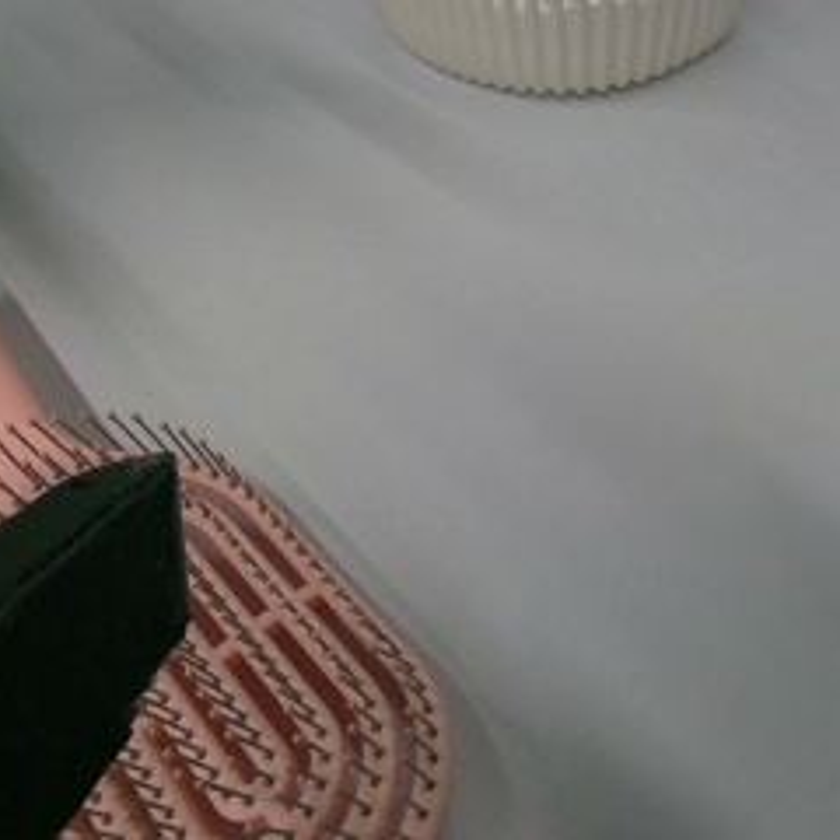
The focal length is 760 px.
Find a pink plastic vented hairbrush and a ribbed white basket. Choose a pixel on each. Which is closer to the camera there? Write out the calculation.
Pink plastic vented hairbrush: at (292, 726), depth ≈ 13.9 cm
Ribbed white basket: at (519, 43), depth ≈ 24.7 cm
Comparison: 13.9 < 24.7
Answer: pink plastic vented hairbrush
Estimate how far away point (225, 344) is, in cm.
21.5
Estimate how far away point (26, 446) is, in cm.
17.2
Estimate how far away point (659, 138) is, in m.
0.24
